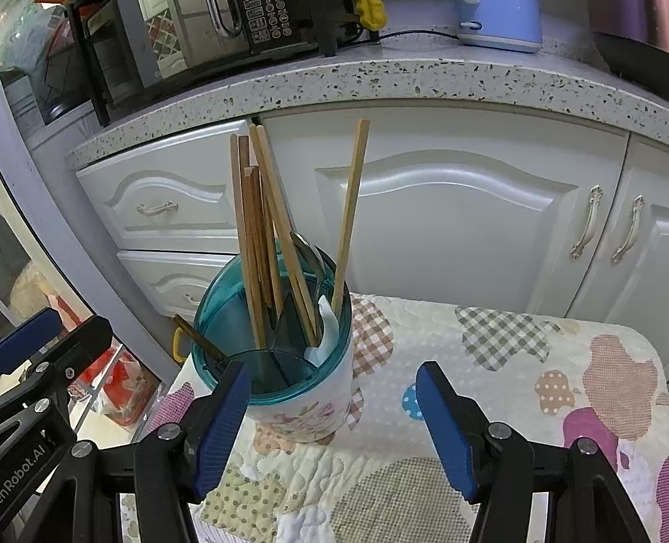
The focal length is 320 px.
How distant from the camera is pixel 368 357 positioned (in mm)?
319

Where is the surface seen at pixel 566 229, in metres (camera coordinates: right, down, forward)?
(0.292, -0.056, 0.322)

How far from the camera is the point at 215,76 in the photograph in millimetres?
425

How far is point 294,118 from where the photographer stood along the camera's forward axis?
336mm

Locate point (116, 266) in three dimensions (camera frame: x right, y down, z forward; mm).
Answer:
(-526, -17, 642)

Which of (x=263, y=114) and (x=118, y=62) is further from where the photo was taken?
(x=118, y=62)

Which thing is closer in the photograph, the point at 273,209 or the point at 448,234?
the point at 273,209

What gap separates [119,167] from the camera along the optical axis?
1.422 feet

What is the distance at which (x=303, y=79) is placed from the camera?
0.28m

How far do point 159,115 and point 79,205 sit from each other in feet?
1.21

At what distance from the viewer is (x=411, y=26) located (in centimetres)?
54.3

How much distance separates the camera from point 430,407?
0.322ft

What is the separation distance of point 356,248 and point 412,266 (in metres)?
0.08

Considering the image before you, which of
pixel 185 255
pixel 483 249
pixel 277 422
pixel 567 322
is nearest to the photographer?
pixel 277 422

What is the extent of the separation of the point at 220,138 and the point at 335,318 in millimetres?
280

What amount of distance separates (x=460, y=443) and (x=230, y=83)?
401mm

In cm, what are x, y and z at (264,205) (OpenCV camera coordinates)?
(-5.2, -5.0, 23.2)

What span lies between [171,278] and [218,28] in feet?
1.58

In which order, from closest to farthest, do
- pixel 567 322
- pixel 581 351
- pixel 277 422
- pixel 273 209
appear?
pixel 277 422
pixel 273 209
pixel 581 351
pixel 567 322

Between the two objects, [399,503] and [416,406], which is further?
[416,406]

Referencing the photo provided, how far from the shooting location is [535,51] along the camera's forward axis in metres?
0.35

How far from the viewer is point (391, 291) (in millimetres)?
494

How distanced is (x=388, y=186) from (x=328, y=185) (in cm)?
7.7
